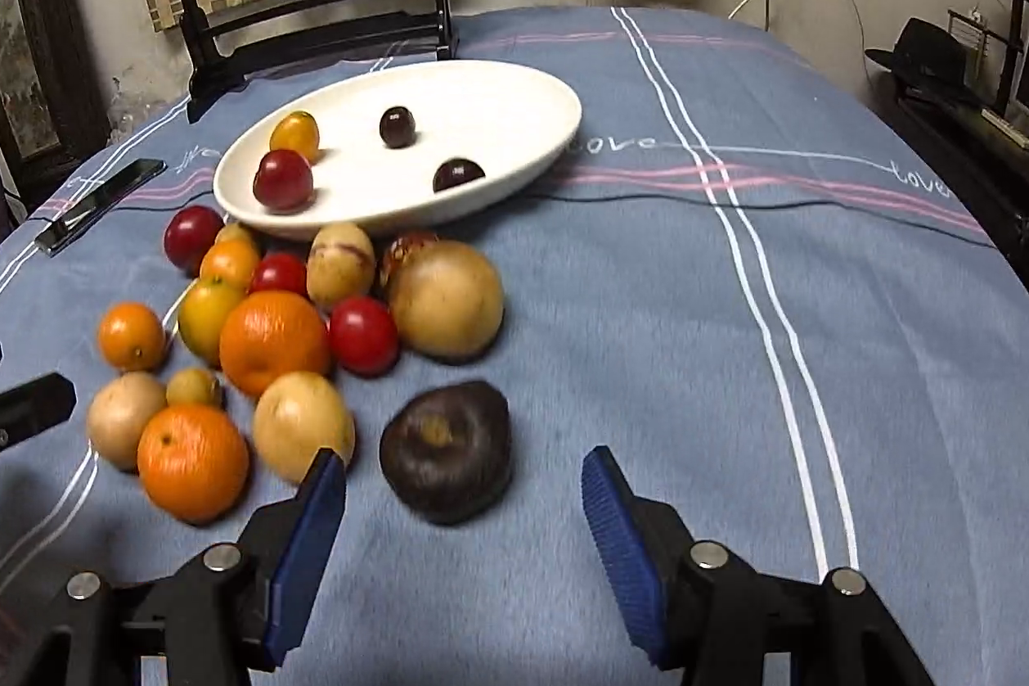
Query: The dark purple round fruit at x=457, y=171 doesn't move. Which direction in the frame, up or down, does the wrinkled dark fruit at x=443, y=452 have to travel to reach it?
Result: Up.
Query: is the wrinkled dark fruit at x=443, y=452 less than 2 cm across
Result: No.
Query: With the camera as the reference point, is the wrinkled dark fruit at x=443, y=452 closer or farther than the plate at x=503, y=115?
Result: Closer.
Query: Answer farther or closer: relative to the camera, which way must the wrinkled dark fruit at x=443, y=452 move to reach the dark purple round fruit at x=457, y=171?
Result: Farther.
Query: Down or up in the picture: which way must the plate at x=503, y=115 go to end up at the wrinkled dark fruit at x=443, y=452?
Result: Down.
